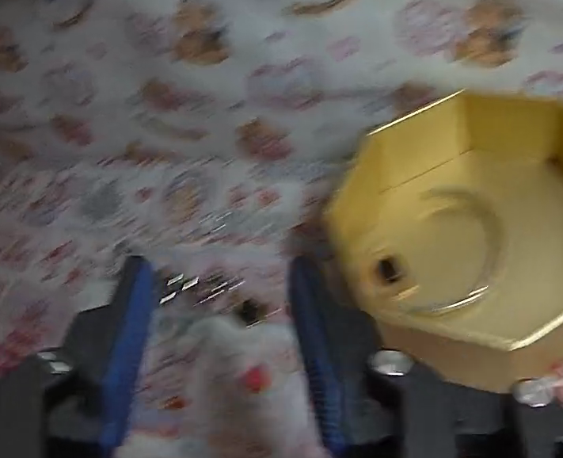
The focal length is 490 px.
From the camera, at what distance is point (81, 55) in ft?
0.779

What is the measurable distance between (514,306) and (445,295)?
0.096ft

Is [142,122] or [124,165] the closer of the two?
[142,122]

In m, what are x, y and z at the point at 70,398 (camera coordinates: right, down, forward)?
(-0.036, 0.031, 0.077)

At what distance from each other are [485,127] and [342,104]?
0.072 metres

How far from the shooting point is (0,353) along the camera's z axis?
0.218 metres

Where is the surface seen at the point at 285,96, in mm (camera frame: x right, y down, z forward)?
(2, -65, 232)

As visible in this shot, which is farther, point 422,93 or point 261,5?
point 422,93

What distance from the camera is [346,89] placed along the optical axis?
22.2 centimetres

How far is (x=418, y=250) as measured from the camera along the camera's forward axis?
0.683 feet

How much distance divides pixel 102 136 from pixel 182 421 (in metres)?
0.191

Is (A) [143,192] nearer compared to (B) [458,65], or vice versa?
(B) [458,65]

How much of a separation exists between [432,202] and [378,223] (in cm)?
2.8

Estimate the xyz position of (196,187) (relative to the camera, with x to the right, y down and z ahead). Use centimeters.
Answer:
(-4.7, -2.3, 26.9)

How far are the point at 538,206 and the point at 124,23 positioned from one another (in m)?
0.216

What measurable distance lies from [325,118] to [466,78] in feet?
0.242

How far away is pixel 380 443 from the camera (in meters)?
0.074

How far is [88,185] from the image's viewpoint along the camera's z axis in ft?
0.948

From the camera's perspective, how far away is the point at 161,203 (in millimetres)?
267

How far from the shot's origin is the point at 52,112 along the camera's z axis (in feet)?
0.921

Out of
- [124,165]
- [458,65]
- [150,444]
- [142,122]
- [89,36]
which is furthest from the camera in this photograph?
[124,165]

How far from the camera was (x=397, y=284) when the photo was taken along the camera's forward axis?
0.199m

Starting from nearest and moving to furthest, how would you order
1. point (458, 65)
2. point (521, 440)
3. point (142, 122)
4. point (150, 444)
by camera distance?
point (521, 440) < point (150, 444) < point (458, 65) < point (142, 122)
